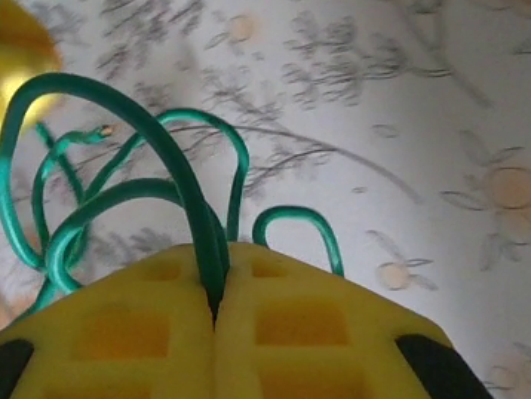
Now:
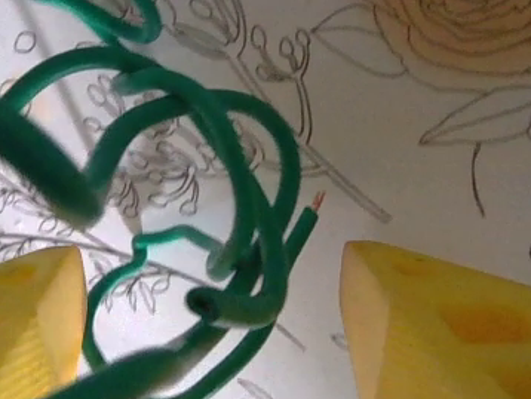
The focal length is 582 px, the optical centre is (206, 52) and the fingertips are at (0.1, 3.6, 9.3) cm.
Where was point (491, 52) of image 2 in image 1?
out of view
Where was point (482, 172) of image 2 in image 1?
out of view
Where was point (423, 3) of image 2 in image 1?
out of view
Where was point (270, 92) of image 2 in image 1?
[417, 21]
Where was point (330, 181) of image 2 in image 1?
[452, 80]
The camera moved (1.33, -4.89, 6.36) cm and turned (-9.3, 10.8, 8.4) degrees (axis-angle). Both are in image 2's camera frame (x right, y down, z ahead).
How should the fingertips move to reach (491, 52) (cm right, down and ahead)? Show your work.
In image 1: out of view, so can't triangulate
Depth by eye ≈ 8.6 cm
Right of the camera = (x - centre x) × depth / focal length = (491 - 206) × 8.6 / 582 = 4.2 cm
Down from the camera = (y - centre y) × depth / focal length = (52 - 52) × 8.6 / 582 = 0.0 cm
From the fingertips = (right, down, depth) - fingertips = (4.2, 0.0, 8.6) - (0.1, 3.6, 9.3) = (4.1, -3.6, -0.7) cm
Between the fingers? no
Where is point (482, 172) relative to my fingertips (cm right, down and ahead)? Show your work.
In image 1: out of view, so can't triangulate
Depth by eye ≈ 9.0 cm
Right of the camera = (x - centre x) × depth / focal length = (482 - 206) × 9.0 / 582 = 4.3 cm
Down from the camera = (y - centre y) × depth / focal length = (172 - 52) × 9.0 / 582 = 1.9 cm
From the fingertips = (right, down, depth) - fingertips = (4.3, 1.9, 9.0) - (0.1, 3.6, 9.3) = (4.2, -1.7, -0.3) cm
Between the fingers? maybe
